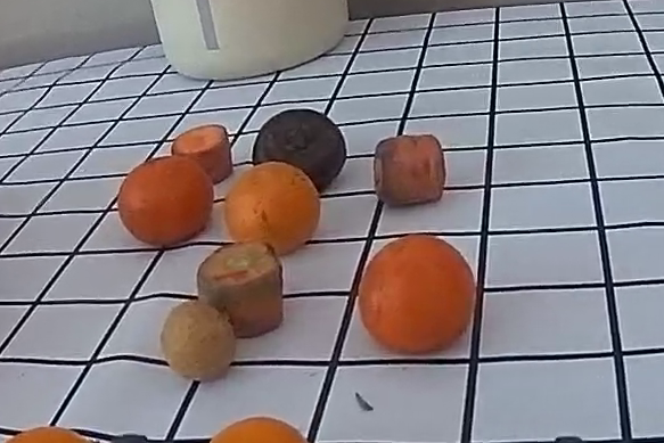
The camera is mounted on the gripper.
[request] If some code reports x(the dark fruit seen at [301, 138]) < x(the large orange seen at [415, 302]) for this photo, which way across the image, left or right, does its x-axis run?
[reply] right
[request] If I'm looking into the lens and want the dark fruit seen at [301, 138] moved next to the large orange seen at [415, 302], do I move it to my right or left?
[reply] left
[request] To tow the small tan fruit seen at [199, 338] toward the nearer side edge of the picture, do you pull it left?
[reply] yes
